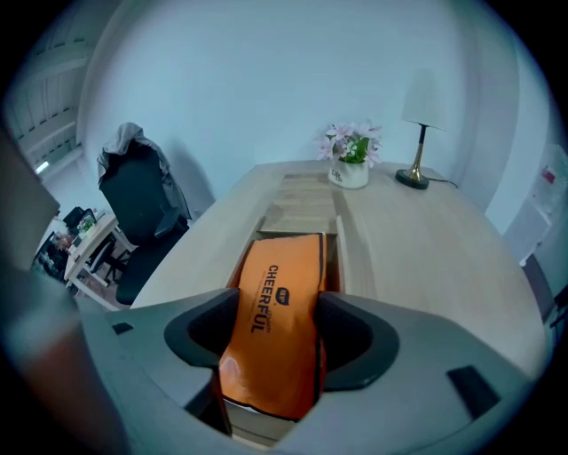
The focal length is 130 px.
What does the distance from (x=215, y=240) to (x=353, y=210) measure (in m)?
0.34

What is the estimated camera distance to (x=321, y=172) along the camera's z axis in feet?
1.04

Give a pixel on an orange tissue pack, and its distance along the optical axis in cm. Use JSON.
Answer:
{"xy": [277, 311], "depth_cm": 8.1}

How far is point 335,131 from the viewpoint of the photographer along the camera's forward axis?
0.28 m

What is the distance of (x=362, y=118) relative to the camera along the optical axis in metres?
0.45

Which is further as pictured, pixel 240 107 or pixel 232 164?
pixel 232 164

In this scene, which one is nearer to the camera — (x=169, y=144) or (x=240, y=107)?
(x=240, y=107)

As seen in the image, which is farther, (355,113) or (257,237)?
(355,113)

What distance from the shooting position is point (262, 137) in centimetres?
61.4

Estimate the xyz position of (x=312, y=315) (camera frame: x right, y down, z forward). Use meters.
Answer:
(0.021, 0.062, 0.081)

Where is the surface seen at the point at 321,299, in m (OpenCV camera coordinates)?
(0.026, 0.049, 0.081)

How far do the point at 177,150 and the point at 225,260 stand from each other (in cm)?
101.4

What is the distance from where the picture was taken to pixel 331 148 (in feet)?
0.96

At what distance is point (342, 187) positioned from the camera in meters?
0.38

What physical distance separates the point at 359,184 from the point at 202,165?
92.5 cm

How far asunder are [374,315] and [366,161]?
14.61 inches

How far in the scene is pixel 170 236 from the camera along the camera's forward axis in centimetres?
64.9

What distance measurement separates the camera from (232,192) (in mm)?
470
